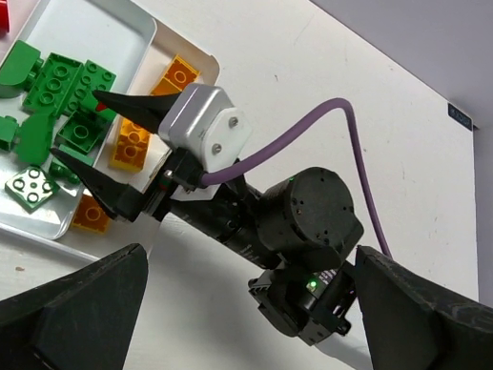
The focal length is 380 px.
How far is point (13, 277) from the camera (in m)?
0.337
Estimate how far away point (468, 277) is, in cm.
79.4
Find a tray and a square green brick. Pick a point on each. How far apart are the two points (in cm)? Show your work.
Tray: pixel (82, 21), depth ≈ 39.7 cm
Square green brick: pixel (31, 188), depth ≈ 33.4 cm
Offset across the image ≈ 18.4 cm
Depth offset = 39.7 - 33.4 = 6.3 cm
Straight-line distance = √(offset across the image² + depth offset²) = √(18.4² + 6.3²) = 19.4 cm
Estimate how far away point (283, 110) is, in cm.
55.2
